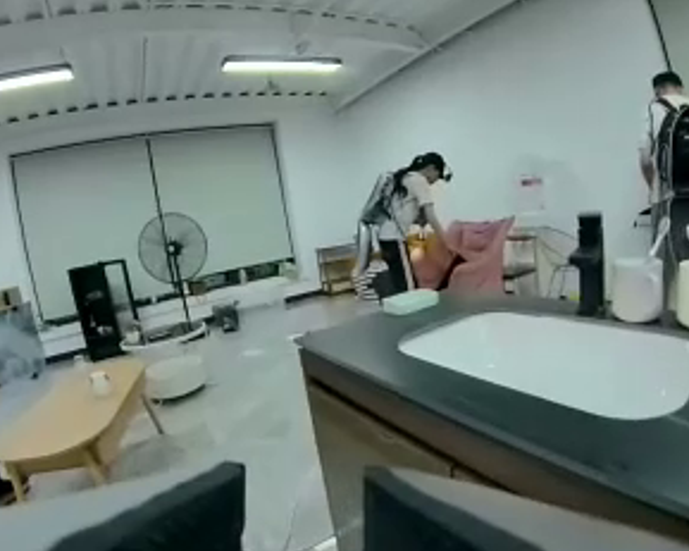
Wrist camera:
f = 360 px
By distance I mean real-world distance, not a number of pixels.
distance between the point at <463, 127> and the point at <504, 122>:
0.49m.
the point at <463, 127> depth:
3.63m.
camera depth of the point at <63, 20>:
1.88m.
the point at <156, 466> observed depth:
1.51m.
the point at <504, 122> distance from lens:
3.23m.
